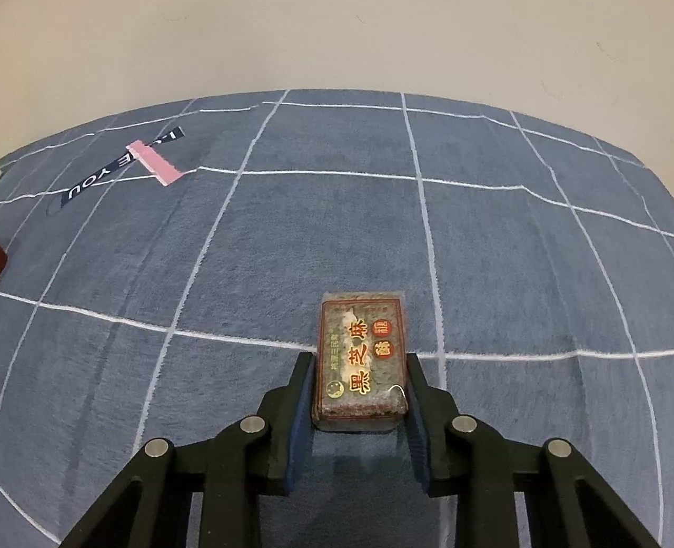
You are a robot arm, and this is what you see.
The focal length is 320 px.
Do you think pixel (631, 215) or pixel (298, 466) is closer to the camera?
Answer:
Pixel (298, 466).
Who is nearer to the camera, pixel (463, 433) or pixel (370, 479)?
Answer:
Closer: pixel (463, 433)
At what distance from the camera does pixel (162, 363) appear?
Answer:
About 12.9 cm.
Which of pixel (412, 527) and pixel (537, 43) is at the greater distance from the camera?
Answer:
Pixel (537, 43), by depth.
